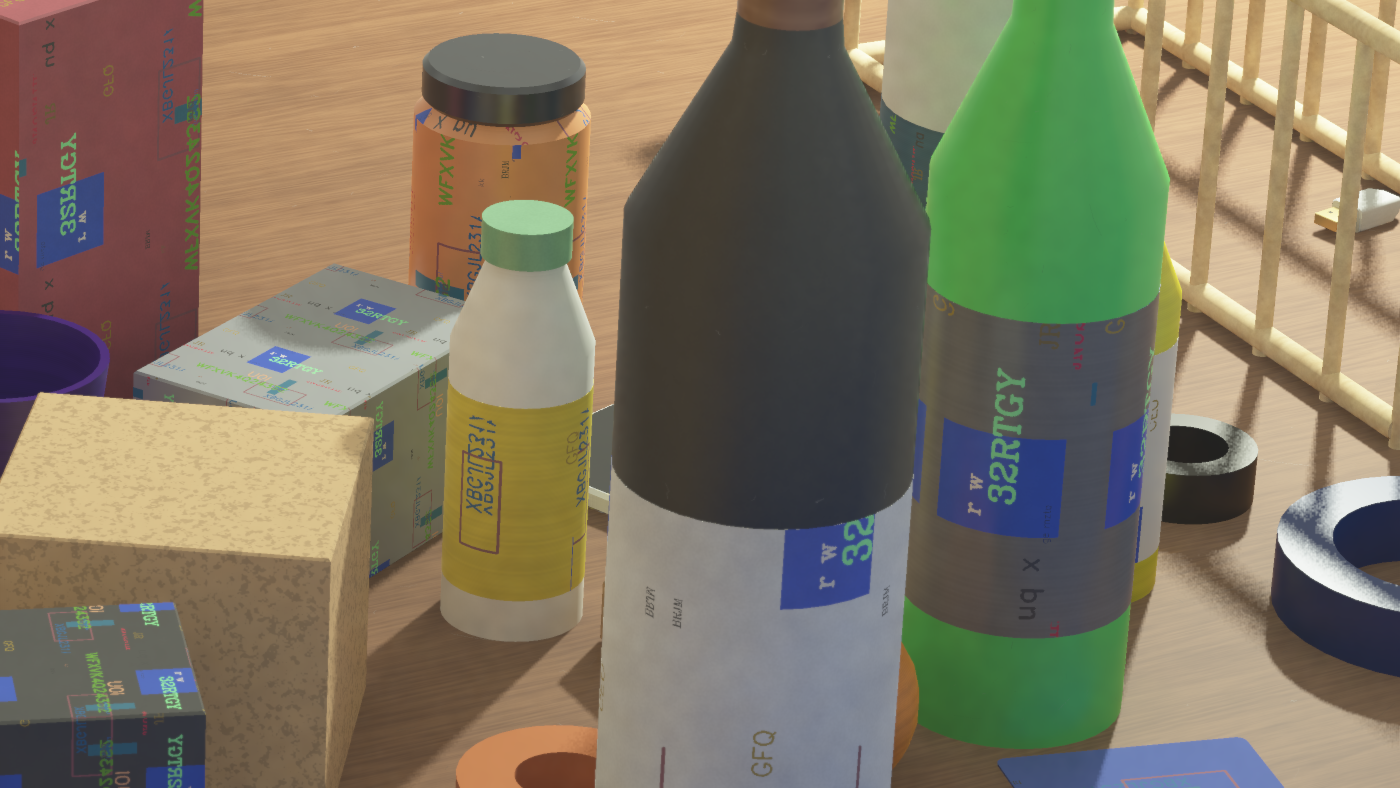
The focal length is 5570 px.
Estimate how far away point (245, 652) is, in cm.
169.4
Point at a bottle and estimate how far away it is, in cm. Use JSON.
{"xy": [518, 434], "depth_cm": 182.1}
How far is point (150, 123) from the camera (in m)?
1.894
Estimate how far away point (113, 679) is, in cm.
160.9
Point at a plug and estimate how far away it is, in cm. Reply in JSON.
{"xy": [1368, 212], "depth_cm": 221.9}
